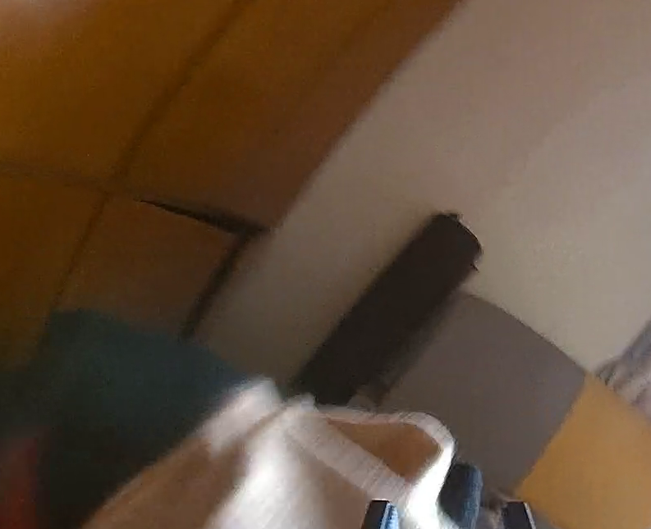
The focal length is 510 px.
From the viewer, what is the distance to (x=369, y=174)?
1.46 m

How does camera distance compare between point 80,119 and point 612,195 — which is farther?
point 612,195

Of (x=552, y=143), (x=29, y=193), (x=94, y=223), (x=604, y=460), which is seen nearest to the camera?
(x=29, y=193)

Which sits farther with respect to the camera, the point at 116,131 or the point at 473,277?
the point at 473,277

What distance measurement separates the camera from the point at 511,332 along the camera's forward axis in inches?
46.18

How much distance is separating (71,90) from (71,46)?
0.06m

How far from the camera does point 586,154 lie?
1.31 m

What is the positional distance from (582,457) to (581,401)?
0.455ft

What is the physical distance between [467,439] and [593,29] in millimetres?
1292

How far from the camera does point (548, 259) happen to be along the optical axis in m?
1.32

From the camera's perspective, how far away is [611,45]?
130.1 cm

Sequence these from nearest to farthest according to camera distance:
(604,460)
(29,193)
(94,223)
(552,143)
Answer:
(29,193)
(94,223)
(604,460)
(552,143)

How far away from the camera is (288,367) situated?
148.6 centimetres

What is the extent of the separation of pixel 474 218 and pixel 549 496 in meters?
0.78

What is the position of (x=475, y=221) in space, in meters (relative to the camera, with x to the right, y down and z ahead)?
(0.414, -0.129, 1.383)

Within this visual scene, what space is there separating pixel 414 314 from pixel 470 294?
171 mm

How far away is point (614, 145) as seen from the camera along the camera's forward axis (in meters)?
1.29

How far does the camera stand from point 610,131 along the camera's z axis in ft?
4.24

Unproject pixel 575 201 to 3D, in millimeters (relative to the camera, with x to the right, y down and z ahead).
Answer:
(690, -204, 1308)

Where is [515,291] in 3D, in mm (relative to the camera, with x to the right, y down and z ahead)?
(520, 67, 1334)

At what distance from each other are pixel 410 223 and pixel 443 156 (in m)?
0.22

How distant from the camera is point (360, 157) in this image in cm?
146.8

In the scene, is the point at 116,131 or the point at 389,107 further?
the point at 389,107
